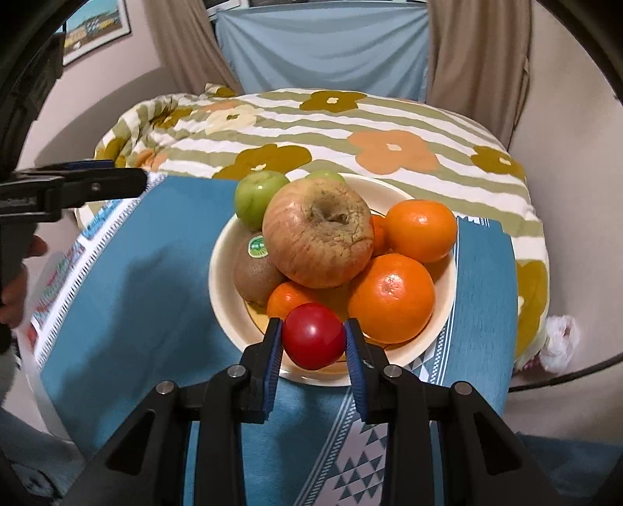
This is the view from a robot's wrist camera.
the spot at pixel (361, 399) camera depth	0.071 meters
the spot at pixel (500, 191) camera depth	0.479 meters
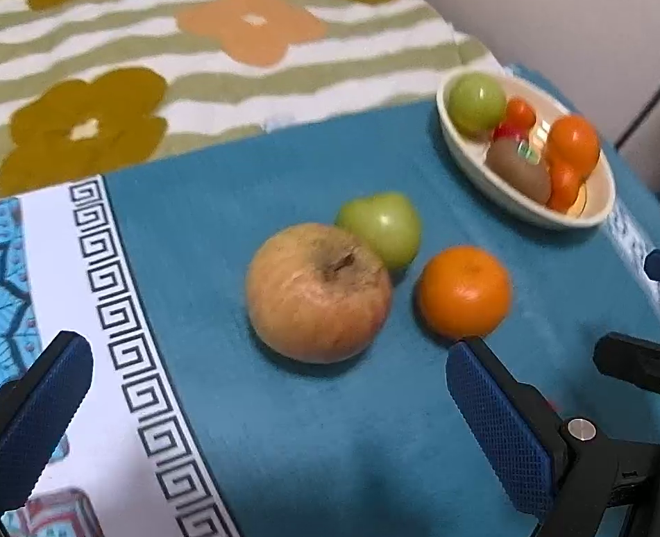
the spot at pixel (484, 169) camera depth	0.301 meters
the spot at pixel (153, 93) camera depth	0.558 meters
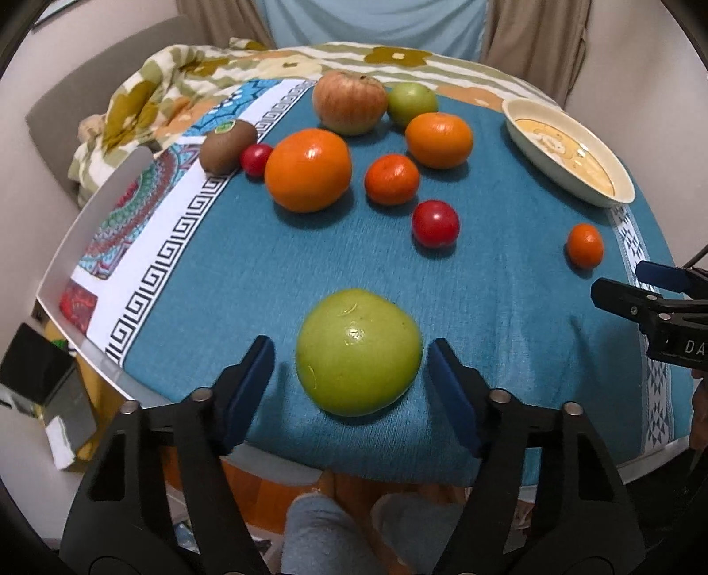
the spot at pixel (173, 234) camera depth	0.186 meters
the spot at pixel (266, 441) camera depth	0.113 meters
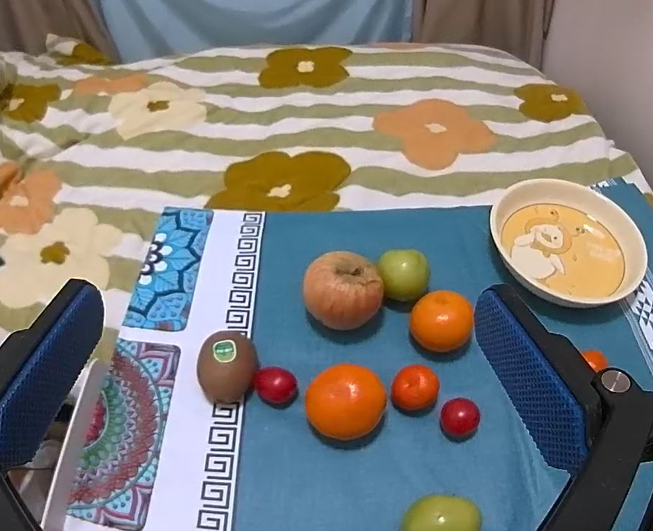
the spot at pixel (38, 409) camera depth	0.076 meters
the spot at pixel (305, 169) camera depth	0.880 meters
